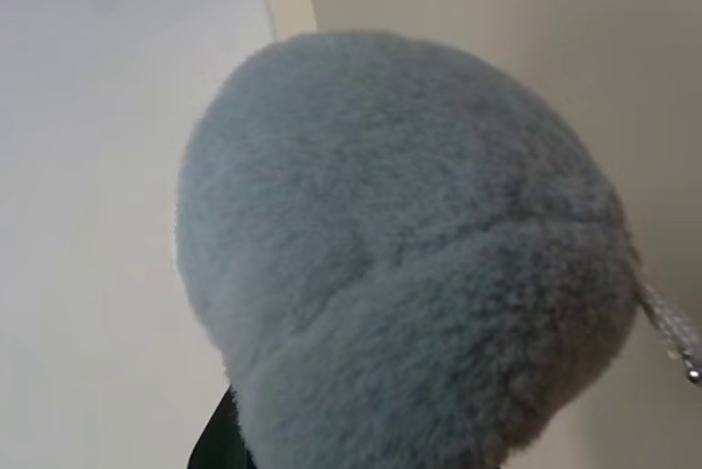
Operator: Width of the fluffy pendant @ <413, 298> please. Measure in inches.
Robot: 2.4
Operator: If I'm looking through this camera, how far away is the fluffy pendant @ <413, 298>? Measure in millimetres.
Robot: 57
